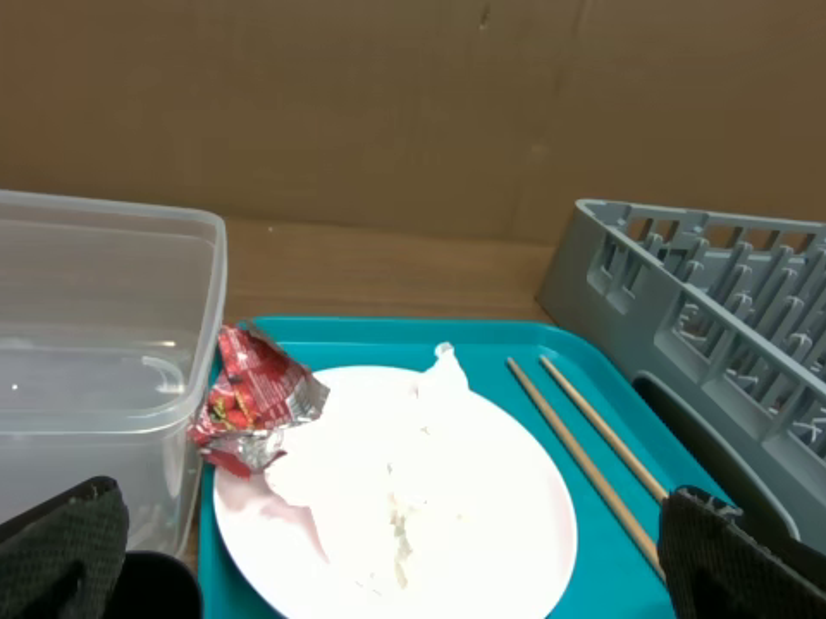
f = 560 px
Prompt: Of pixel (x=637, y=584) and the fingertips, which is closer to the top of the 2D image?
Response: the fingertips

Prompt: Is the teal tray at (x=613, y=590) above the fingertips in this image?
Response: no

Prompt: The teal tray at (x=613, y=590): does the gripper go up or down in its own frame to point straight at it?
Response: down

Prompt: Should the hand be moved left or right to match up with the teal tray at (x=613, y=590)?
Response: right

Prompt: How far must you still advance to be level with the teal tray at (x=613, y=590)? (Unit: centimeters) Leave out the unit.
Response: 11.8

